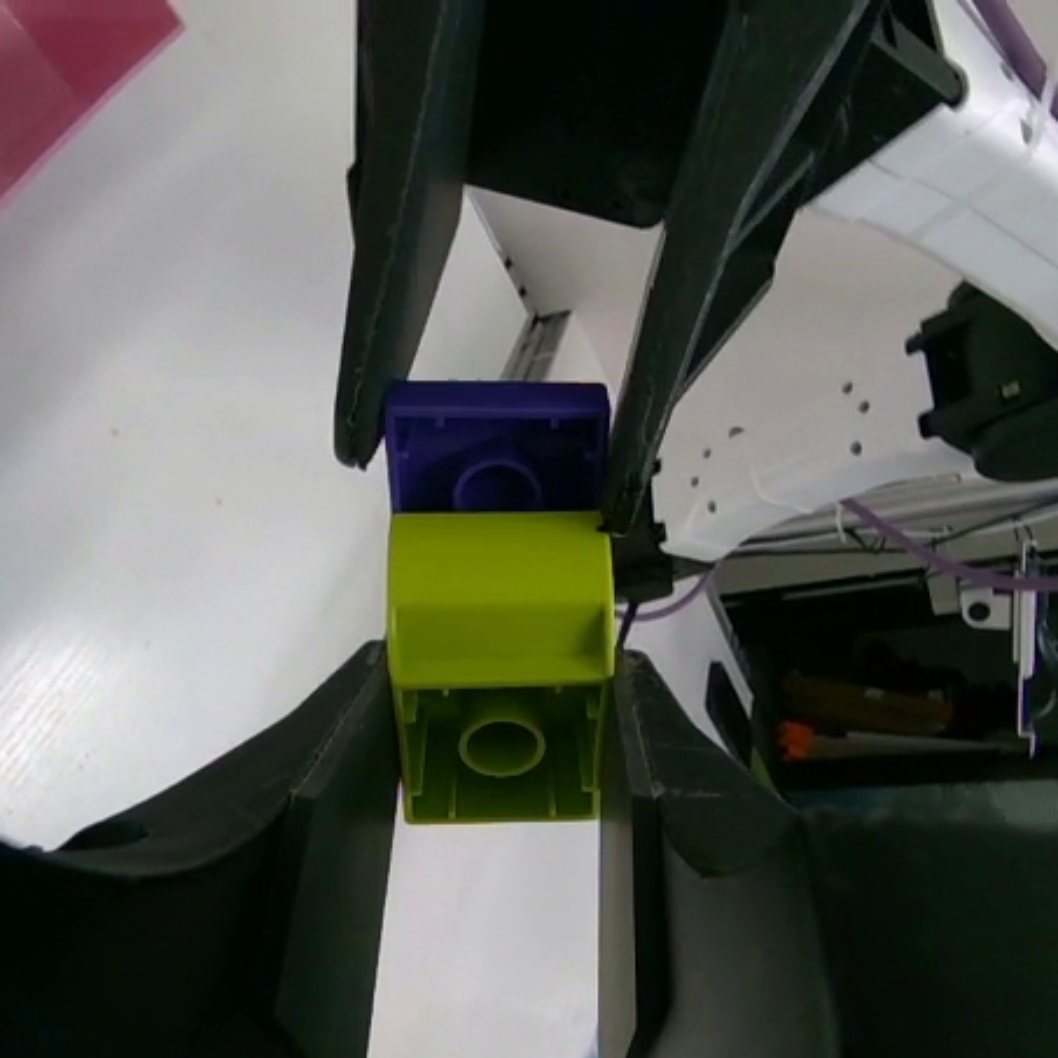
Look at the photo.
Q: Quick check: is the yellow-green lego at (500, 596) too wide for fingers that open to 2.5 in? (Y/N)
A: N
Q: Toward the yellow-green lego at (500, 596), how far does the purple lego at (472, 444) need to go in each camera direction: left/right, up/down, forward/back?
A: Right by 0.2 in / down by 0.9 in / back by 0.3 in
